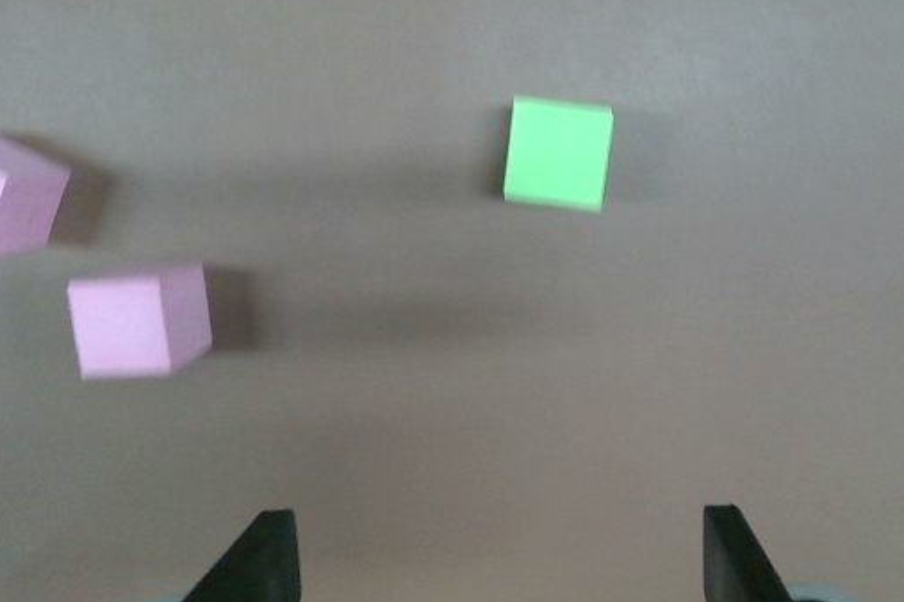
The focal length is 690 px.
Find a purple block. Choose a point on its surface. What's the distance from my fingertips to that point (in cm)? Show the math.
Where the fingertips would meet: at (502, 515), depth ≈ 16.4 cm
Purple block: at (18, 186), depth ≈ 44.1 cm
Ahead = object depth − fingertip depth = 44.1 − 16.4 = 27.7 cm
Right of the fingertips ≈ -33.1 cm
Down from the fingertips ≈ -11.1 cm
Straight-line distance = √(ahead² + right² + down²) = √(27.7² + (-33.1)² + (-11.1)²) = 44.6 cm
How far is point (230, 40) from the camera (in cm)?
46.8
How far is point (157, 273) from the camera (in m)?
0.467
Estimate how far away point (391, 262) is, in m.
0.499
